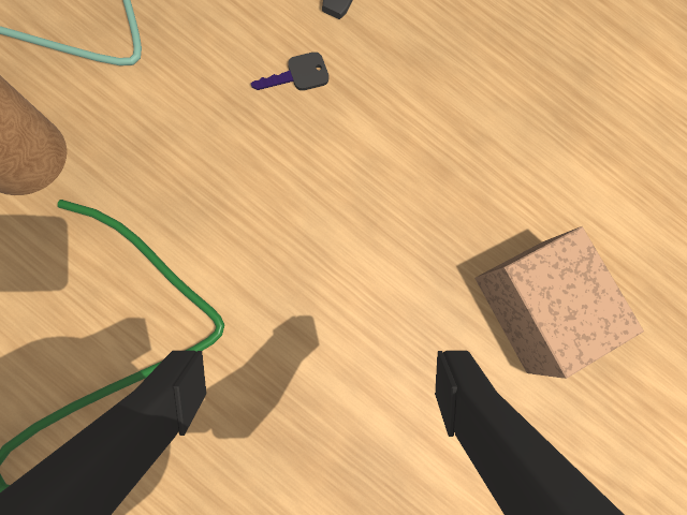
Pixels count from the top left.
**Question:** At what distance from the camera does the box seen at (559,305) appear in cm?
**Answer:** 24.2 centimeters

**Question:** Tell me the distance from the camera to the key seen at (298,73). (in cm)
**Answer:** 29.2 centimeters

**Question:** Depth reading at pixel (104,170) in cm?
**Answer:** 26.9 centimeters

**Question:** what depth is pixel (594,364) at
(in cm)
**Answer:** 28.1 centimeters

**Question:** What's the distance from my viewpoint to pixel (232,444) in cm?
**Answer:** 24.9 centimeters

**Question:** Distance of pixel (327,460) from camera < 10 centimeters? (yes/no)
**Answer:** no

